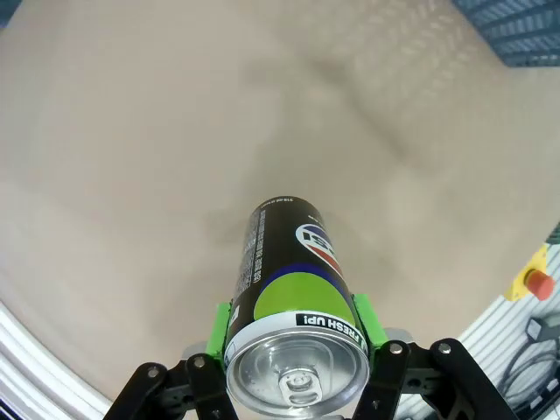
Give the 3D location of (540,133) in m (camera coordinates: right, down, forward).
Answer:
(0.258, -0.081, 0.232)

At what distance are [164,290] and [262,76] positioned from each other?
0.200m

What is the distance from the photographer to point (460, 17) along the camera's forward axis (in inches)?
8.12

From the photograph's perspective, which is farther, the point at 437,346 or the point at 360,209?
the point at 360,209

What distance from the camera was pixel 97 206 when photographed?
0.249 metres

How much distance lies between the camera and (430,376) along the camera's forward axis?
0.089m

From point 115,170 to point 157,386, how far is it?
0.673 ft

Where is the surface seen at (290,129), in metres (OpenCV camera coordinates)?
(0.008, -0.065, 0.234)

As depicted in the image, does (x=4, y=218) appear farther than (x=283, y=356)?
Yes

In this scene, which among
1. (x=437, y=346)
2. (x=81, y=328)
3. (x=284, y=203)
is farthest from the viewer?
(x=81, y=328)

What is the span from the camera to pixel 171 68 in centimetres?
22.0

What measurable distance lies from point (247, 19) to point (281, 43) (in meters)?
0.033

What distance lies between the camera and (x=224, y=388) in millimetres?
85

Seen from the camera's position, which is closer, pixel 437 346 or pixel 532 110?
pixel 437 346

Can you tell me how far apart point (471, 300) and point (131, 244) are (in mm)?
333

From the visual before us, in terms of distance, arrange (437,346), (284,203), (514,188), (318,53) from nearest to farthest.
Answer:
(437,346) < (284,203) < (318,53) < (514,188)

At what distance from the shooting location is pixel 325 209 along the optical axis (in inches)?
9.89

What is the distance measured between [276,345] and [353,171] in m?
0.177

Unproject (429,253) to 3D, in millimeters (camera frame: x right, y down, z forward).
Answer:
(134, 34, 263)

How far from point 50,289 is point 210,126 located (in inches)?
9.77

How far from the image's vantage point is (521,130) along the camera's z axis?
0.760 ft

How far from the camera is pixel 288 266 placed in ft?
0.402

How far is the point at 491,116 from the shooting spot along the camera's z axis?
0.230 meters
